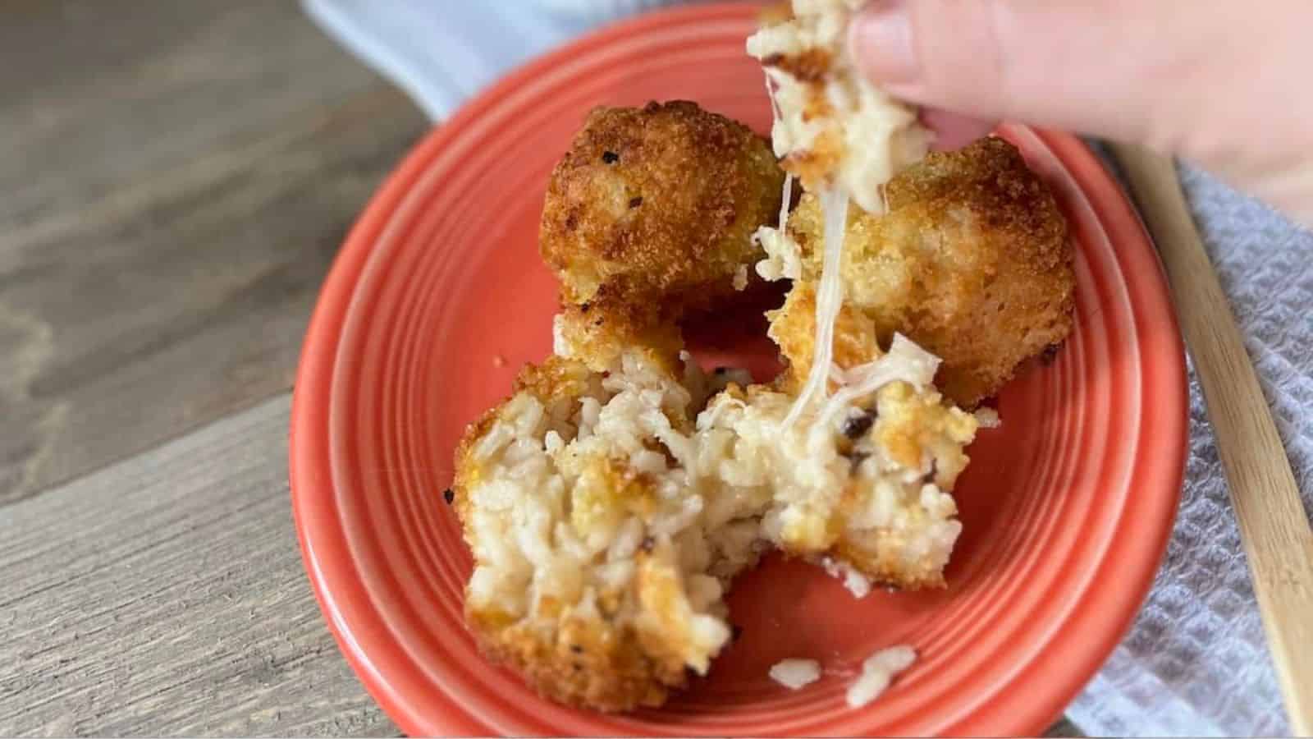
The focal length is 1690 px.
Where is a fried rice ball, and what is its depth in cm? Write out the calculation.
Location: (682, 509)
Opposite edges: (473, 553), (969, 438)
Size in pixels = √((969 − 473)² + (553 − 438)²) = 509 px
True size ≈ 9.0 cm
Depth = focal length × true size / size in pixels = 1690 × 9.0 / 509 = 29.9 cm
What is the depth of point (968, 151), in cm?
32.4
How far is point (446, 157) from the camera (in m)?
0.372
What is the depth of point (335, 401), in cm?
33.6
